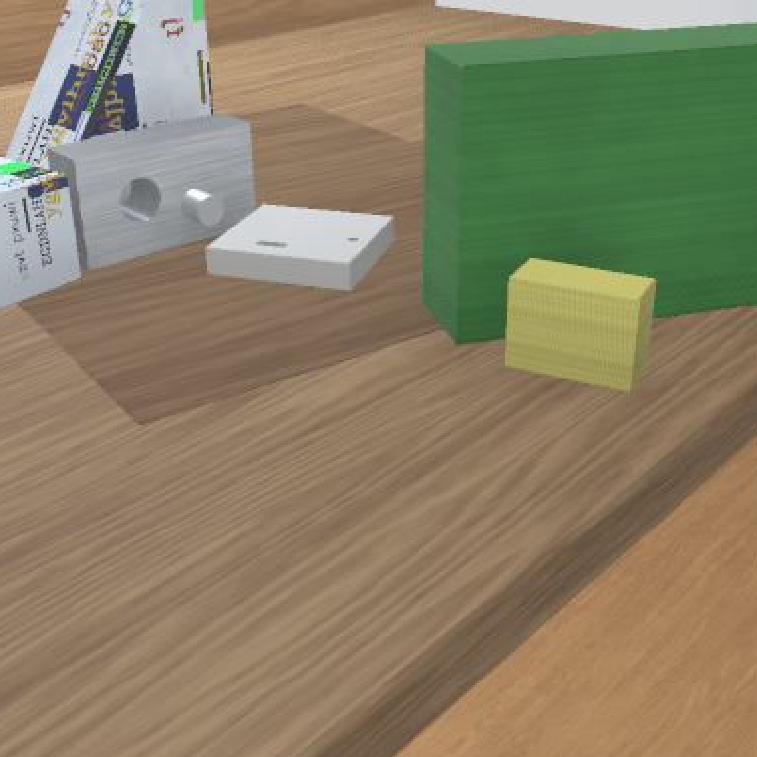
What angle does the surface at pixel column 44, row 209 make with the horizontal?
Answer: Approximately 90 deg
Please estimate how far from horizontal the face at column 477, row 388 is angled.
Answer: Approximately 0 deg
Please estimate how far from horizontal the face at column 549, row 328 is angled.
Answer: Approximately 90 deg
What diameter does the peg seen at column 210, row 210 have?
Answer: Approximately 17 mm
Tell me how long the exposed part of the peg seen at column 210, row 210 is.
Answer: Approximately 17 mm
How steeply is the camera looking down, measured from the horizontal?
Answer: Approximately 28 deg
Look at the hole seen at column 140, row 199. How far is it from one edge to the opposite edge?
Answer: Approximately 24 mm
